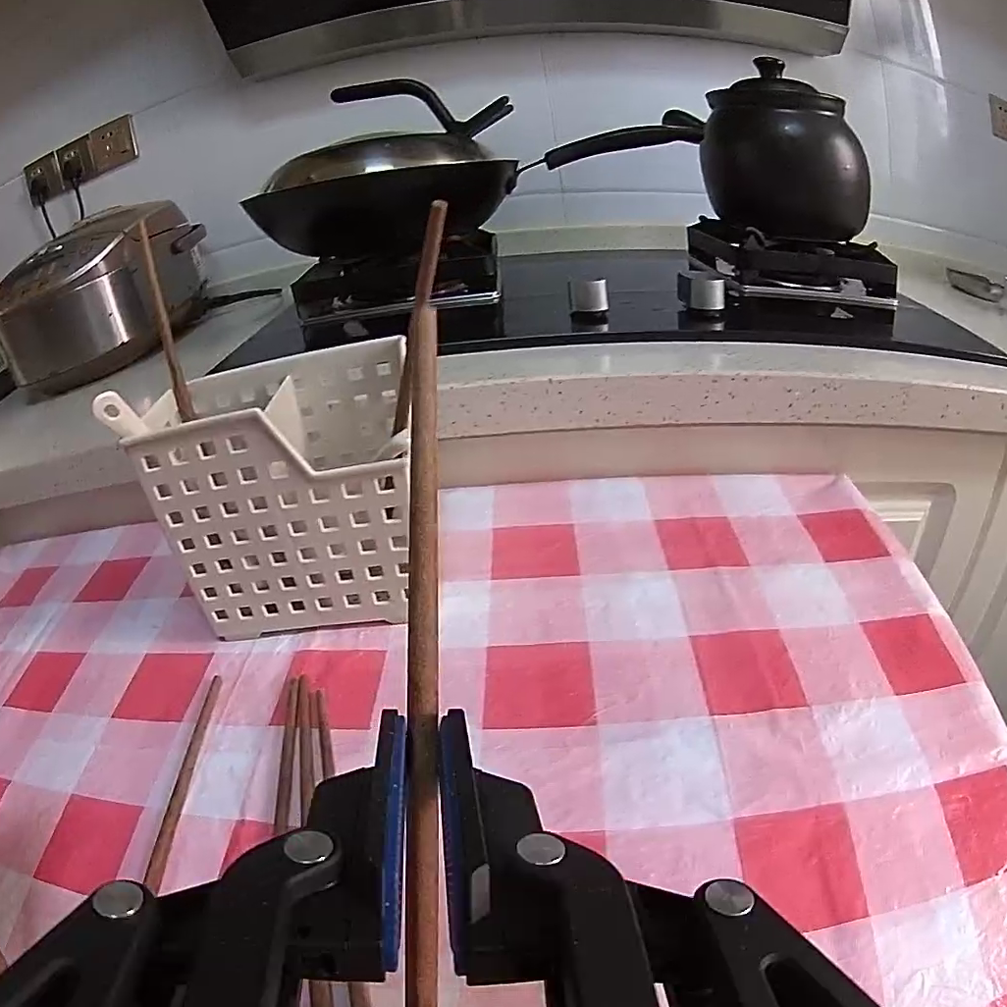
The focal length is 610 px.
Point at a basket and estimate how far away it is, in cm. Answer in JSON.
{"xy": [285, 521], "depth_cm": 31.2}
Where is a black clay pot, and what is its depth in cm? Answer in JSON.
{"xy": [786, 171], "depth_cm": 42.7}
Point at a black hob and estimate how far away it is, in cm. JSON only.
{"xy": [530, 312], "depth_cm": 50.0}
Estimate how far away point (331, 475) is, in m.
0.293
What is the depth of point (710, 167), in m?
0.502
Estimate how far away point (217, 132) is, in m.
0.747
